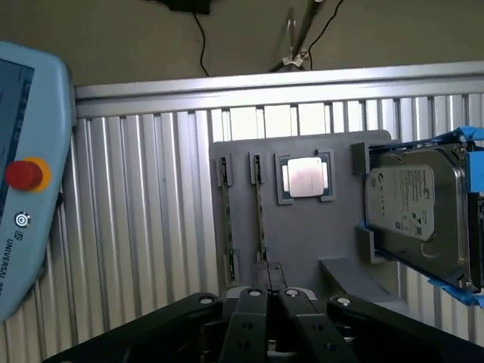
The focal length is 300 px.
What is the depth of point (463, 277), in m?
0.20
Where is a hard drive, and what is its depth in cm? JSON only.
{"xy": [424, 211], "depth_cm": 22.9}
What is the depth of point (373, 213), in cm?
31.4
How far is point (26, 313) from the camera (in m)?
0.35
